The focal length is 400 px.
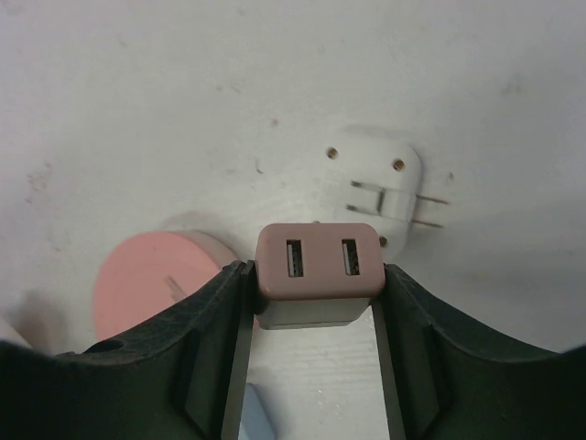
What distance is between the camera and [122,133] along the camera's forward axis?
286mm

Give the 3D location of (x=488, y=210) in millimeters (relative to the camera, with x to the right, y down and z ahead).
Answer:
(100, -5, 196)

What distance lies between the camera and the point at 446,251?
20.4 centimetres

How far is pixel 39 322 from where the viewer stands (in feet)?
1.05

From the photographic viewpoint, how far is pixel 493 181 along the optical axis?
195 millimetres

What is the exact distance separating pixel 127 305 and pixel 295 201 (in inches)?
4.75

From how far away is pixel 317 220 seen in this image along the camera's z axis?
22.8cm

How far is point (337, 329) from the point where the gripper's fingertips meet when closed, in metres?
0.09

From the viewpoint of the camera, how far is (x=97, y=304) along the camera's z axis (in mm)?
259

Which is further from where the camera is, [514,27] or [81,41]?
[81,41]

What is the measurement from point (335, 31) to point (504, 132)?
0.11 m

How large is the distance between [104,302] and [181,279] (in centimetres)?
6.3

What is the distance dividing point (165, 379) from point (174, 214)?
218 millimetres

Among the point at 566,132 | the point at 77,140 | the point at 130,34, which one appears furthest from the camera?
the point at 77,140

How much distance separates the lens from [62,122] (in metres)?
0.31

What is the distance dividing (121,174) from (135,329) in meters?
0.23

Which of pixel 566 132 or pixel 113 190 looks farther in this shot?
pixel 113 190

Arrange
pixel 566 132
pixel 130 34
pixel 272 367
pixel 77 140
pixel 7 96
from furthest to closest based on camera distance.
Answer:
pixel 7 96 → pixel 77 140 → pixel 130 34 → pixel 272 367 → pixel 566 132

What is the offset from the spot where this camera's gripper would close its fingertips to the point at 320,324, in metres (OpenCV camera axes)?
(0.003, 0.023, 0.005)

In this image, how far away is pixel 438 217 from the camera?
20.6 centimetres

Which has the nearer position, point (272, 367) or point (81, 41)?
point (272, 367)

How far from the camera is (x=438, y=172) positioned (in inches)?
8.08

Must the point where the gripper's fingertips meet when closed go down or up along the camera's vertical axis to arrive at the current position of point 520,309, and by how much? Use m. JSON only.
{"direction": "down", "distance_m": 0.027}

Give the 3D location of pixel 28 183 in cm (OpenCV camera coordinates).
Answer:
(-20.6, -2.8, 32.3)

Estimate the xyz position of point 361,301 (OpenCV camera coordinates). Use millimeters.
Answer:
(22, 26, 126)

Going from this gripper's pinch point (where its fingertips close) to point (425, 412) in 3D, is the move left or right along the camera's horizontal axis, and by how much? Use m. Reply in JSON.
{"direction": "right", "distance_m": 0.018}

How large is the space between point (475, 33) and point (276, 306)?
0.17m
